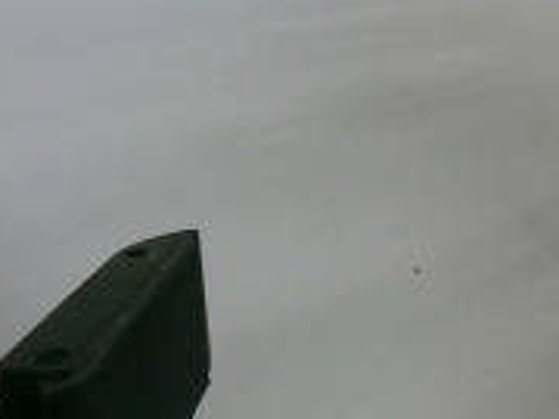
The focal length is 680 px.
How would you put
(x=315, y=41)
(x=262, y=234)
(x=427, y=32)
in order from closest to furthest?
(x=262, y=234) → (x=315, y=41) → (x=427, y=32)

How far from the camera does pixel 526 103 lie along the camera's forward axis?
0.360 m

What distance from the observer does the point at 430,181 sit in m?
0.302

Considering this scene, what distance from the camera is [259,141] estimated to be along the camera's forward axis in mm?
293

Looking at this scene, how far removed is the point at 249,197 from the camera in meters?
0.273

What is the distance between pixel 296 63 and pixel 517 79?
0.440ft

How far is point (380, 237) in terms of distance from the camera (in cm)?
27.5

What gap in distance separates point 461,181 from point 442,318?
0.259ft

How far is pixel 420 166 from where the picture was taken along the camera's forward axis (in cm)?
30.8

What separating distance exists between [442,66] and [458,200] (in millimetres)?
98

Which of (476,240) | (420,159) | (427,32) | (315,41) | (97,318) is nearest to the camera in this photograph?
(97,318)

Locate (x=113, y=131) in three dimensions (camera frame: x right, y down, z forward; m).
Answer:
(-0.063, -0.030, 0.278)

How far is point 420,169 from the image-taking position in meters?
0.306

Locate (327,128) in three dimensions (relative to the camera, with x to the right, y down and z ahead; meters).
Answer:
(0.023, -0.037, 0.308)

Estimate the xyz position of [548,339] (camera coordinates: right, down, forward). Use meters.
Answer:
(0.109, 0.053, 0.259)

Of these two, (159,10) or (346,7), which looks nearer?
(159,10)

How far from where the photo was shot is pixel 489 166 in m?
0.319

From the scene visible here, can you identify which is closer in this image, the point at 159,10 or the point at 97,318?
the point at 97,318

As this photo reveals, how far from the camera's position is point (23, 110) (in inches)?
10.83

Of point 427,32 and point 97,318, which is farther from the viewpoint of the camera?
point 427,32

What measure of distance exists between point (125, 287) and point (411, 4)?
352mm

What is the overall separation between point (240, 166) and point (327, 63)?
8.8cm

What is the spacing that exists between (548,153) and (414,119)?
76 millimetres
